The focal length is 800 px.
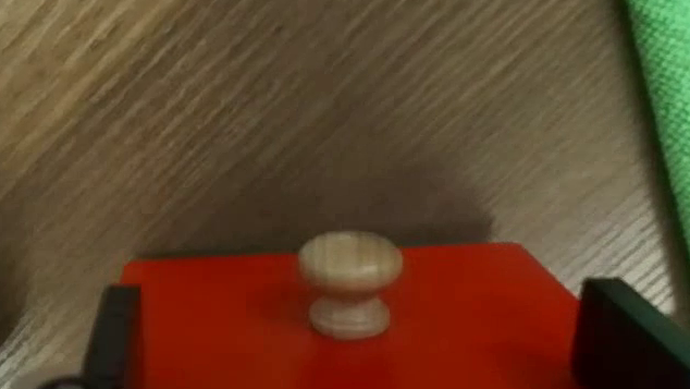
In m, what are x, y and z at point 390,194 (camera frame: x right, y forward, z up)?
(0.013, 0.238, 0.000)

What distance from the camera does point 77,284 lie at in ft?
0.77

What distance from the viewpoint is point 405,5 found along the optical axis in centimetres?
22.1

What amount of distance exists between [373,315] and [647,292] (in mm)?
112

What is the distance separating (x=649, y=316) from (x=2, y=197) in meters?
0.17

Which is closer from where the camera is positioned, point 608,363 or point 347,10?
point 608,363

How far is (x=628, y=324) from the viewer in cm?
14.9

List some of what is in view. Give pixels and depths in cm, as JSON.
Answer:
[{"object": "round wooden knob", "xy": [352, 262], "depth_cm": 18.5}]

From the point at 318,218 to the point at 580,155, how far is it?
77mm

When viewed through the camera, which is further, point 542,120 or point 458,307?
point 542,120

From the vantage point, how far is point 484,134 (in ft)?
0.77

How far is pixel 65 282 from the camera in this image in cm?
23.3

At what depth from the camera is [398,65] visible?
22.6cm

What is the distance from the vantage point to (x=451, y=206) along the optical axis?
242 millimetres

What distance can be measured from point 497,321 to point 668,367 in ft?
0.19

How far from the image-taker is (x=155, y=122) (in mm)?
221

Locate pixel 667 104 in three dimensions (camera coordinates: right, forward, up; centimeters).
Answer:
(8.5, 23.0, 2.4)

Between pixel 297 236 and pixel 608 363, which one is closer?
pixel 608 363
